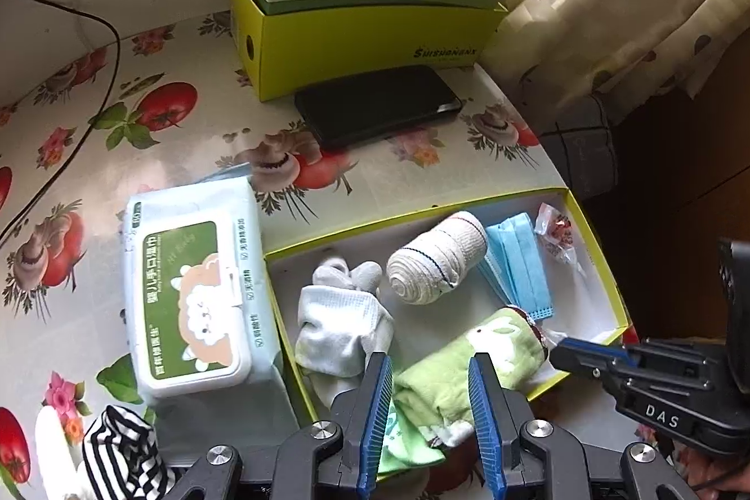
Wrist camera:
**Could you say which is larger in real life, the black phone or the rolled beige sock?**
The black phone.

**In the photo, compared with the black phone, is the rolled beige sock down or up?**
Down.

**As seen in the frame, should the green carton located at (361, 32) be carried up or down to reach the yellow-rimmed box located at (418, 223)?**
Down.

